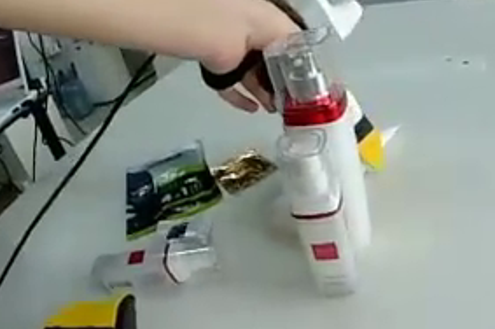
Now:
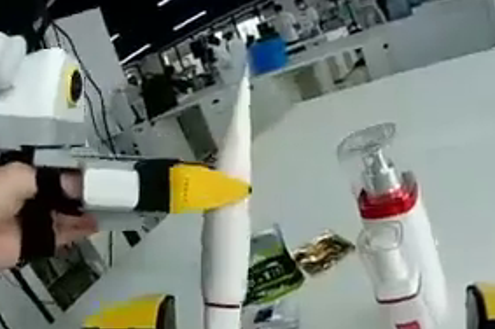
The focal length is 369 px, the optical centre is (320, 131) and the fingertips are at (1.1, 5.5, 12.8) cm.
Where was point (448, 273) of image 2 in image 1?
[372, 201]
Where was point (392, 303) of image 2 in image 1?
[309, 220]
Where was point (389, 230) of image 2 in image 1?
[310, 135]
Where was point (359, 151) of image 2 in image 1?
[290, 51]
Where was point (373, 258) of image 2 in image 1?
[291, 167]
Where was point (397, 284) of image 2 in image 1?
[316, 198]
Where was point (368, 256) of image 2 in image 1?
[286, 165]
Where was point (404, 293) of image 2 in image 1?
[323, 209]
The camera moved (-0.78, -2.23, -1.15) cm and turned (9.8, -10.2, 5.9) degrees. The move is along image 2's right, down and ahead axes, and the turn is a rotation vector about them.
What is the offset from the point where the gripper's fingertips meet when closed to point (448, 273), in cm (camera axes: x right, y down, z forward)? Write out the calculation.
Same point in image 1: (372, 201)
Lens distortion: too large to triangulate
Estimated depth: about 30.5 cm
Right of the camera: about 11.7 cm
Down from the camera: about 13.0 cm
Offset = (right, down, depth) - fingertips = (11.7, 13.0, 30.5) - (1.1, 5.5, 12.8) = (10.6, 7.5, 17.7) cm
Is that point where the fingertips would close? no
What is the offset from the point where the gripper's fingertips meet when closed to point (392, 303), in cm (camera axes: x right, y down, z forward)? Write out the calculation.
Same point in image 1: (309, 220)
Lens distortion: too large to triangulate
Estimated depth: about 20.3 cm
Right of the camera: about 4.3 cm
Down from the camera: about 10.4 cm
Offset = (right, down, depth) - fingertips = (4.3, 10.4, 20.3) - (1.1, 5.5, 12.8) = (3.2, 4.9, 7.5) cm
Is that point where the fingertips would close? no
